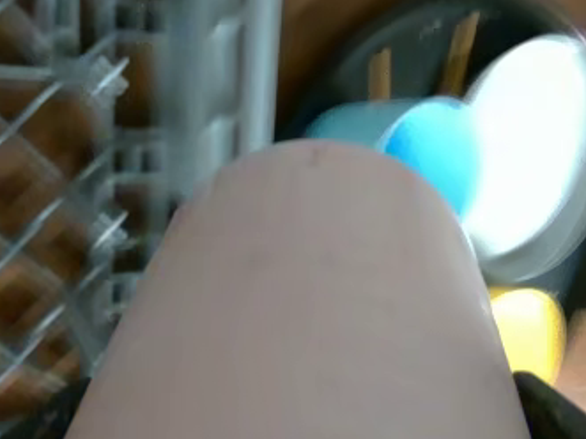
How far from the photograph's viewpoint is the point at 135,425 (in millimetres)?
70

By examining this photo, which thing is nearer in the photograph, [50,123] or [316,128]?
[50,123]

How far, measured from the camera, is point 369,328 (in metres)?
0.077

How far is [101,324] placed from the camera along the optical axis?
30.0 centimetres

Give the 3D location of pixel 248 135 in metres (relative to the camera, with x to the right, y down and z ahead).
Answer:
(-0.017, -0.033, 0.226)

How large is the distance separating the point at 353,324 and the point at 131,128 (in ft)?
0.757

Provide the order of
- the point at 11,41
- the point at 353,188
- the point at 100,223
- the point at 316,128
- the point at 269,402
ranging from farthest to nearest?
the point at 316,128, the point at 100,223, the point at 11,41, the point at 353,188, the point at 269,402

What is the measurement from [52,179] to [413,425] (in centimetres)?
24.1

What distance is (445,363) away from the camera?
7.7cm

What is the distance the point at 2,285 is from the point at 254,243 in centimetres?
22.3

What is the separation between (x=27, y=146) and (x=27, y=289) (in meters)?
0.068

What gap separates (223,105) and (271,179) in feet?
0.500

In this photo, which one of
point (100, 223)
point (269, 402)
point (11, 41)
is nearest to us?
point (269, 402)

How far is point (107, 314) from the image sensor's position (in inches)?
11.79

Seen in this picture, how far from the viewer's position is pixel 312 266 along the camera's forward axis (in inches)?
3.33

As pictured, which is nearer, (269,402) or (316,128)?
(269,402)

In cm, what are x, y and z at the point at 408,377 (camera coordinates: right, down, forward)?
(1.5, 2.0, 7.3)

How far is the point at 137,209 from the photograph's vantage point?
29.4 centimetres

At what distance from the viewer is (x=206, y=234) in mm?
96

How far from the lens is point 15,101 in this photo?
0.253 metres

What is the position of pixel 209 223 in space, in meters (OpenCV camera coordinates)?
(-0.014, 0.001, 0.098)

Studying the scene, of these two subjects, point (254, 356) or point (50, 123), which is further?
point (50, 123)

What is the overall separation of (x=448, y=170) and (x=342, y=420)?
26.2cm
